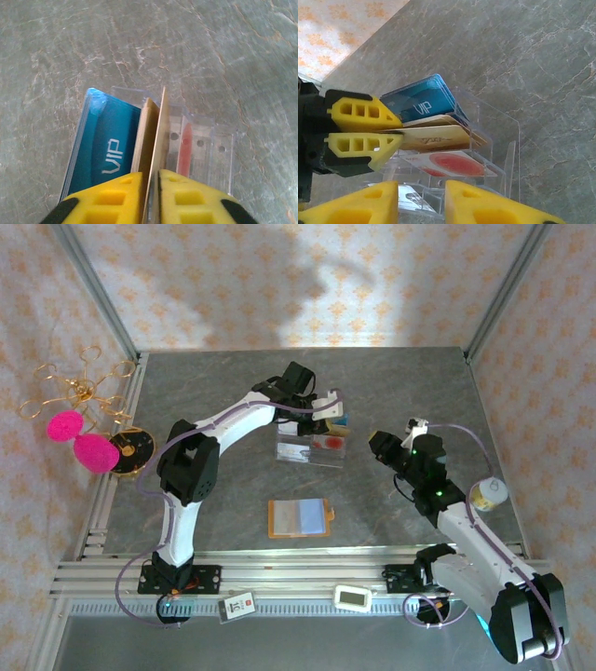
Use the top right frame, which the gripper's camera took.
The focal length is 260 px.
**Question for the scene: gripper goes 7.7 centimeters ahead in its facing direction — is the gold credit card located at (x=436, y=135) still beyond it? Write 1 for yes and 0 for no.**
1

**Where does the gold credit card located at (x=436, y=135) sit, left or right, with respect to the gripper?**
Should be right.

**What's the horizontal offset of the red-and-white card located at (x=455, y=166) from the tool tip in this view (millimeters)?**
Best guess: 32 millimeters right.

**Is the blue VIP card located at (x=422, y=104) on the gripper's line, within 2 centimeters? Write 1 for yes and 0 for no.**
0

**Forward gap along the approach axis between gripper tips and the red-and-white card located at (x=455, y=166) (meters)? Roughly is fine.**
Approximately 0.12 meters.

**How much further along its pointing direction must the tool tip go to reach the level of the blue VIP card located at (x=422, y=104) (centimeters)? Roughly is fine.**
Around 15 centimeters forward.

